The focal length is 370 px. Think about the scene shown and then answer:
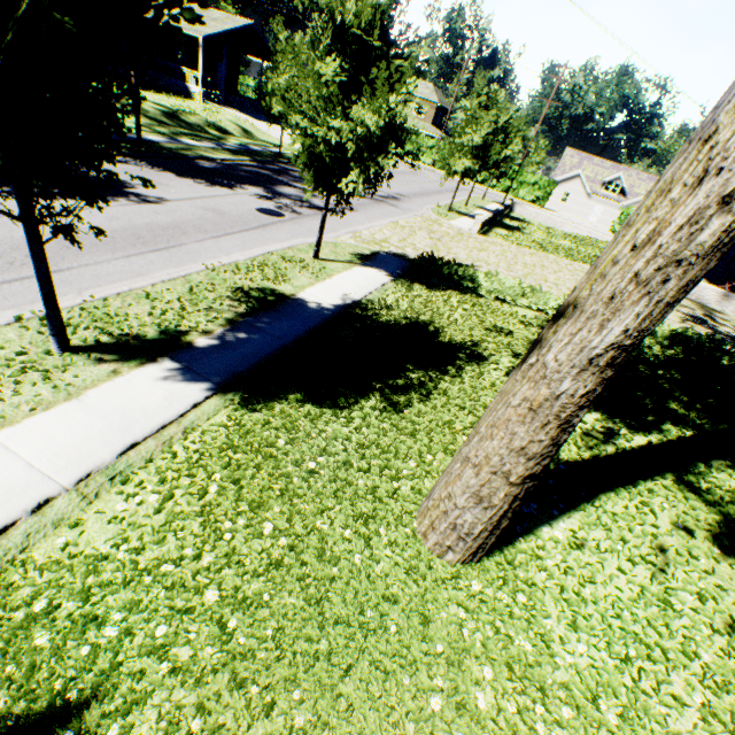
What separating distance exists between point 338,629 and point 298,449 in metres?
2.15

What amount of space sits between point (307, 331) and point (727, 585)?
7.14 meters

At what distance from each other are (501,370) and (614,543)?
3903 mm

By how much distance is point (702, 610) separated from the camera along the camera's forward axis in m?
3.95

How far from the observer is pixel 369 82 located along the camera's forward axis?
850cm

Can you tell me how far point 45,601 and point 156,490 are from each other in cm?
120

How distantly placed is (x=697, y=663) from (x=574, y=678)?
1404 mm

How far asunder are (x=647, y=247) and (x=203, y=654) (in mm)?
4321

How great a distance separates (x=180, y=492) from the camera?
4121 millimetres

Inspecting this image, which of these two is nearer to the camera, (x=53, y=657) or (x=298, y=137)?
(x=53, y=657)

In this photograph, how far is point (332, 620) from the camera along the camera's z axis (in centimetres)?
333

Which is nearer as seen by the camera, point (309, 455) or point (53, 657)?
point (53, 657)

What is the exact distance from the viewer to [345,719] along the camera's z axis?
2756 mm

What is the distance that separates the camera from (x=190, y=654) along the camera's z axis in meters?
2.95

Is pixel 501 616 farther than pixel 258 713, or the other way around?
pixel 501 616

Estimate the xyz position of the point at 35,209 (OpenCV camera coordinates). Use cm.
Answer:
(-373, -177, 412)

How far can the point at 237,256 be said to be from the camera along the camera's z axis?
986 centimetres

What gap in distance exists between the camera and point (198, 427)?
4.94m

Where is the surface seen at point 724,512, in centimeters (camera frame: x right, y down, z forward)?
(498, 203, 513)

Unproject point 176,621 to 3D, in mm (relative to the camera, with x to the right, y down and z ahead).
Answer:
(-1621, 2156, 3115)

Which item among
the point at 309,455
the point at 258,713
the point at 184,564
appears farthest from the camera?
the point at 309,455

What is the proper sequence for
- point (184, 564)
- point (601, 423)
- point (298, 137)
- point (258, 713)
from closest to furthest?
point (258, 713)
point (184, 564)
point (601, 423)
point (298, 137)

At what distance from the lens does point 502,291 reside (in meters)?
11.6
